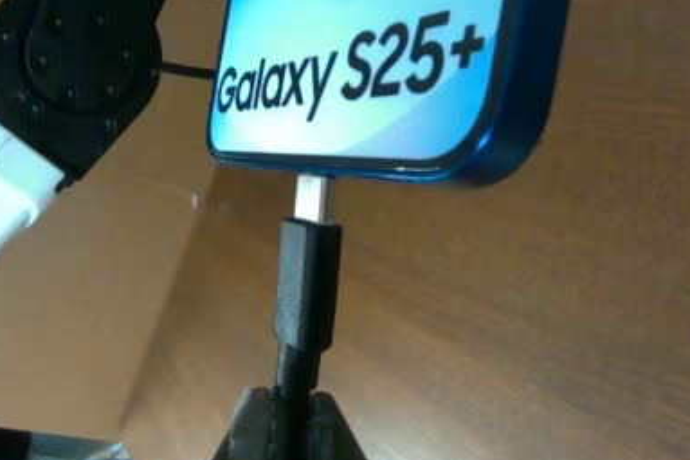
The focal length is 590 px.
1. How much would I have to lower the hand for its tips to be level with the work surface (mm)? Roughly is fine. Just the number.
290
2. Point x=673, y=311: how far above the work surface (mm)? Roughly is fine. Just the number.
0
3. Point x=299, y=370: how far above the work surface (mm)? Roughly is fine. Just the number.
297
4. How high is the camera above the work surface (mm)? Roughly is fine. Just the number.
350
